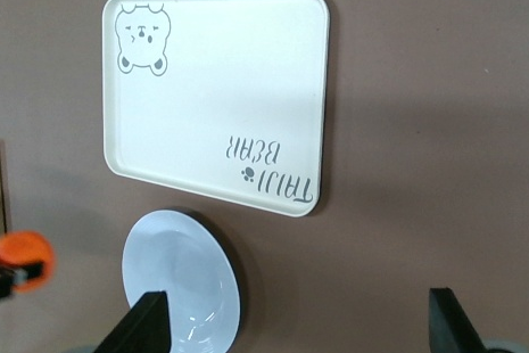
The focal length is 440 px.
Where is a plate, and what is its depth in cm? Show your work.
Position in the image: (173, 255)
Endpoints: (135, 224), (230, 346)
Size in pixels = sqrt((230 - 135)^2 + (346 - 224)^2) = 155 px
Physical size ≈ 21.6 cm
Depth = focal length * physical size / size in pixels = 440 * 21.6 / 155 = 61.3 cm
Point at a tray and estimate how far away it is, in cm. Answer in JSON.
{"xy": [216, 75], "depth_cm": 57.2}
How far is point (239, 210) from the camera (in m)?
0.580
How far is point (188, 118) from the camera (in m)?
0.601
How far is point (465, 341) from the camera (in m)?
0.115
